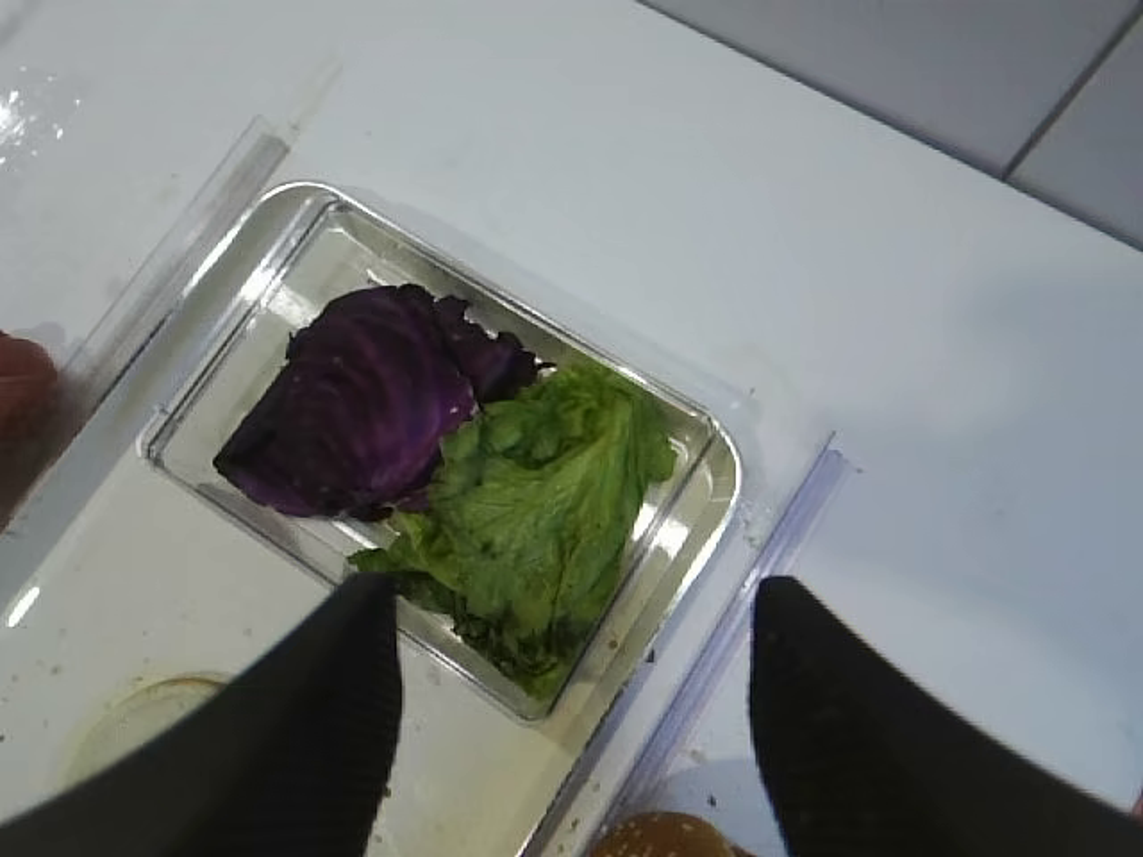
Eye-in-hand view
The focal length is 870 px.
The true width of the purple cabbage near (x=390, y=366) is one hundred nineteen millimetres.
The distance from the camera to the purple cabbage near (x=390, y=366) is three hundred fifty-eight millimetres.
